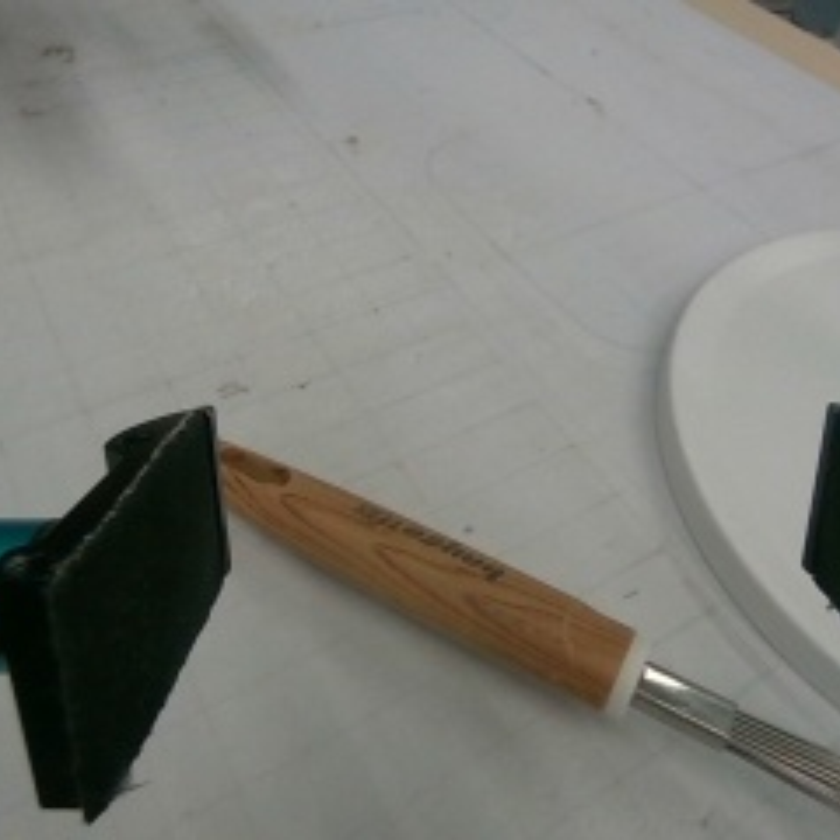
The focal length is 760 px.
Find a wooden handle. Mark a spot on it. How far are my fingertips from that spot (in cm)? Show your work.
Where the fingertips would meet: at (496, 478), depth ≈ 11.2 cm
Wooden handle: at (477, 600), depth ≈ 16.4 cm
Forward = object depth - fingertip depth = 16.4 - 11.2 = 5.2 cm
Right of the fingertips ≈ 0.0 cm
Down from the fingertips ≈ 3.0 cm
Distance = √(forward² + right² + down²) = √(5.2² + 0.0² + 3.0²) = 6.0 cm
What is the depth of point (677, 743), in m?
0.164
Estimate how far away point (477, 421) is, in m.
0.223
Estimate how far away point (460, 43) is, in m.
0.388
